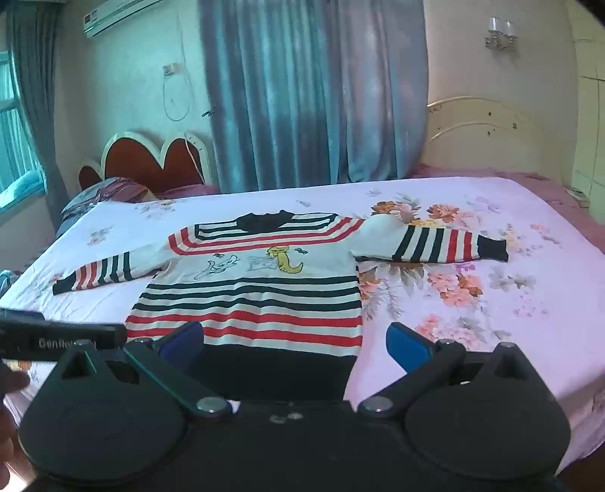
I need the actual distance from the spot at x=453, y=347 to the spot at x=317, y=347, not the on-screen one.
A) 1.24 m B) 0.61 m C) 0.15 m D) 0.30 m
D
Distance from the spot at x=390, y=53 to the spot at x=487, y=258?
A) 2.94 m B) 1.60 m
B
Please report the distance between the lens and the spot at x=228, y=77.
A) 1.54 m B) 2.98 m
A
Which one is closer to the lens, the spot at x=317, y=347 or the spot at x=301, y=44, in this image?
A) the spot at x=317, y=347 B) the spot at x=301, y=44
A
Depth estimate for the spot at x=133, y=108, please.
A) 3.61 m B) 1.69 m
B
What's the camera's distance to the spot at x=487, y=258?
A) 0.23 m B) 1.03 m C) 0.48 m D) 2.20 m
C
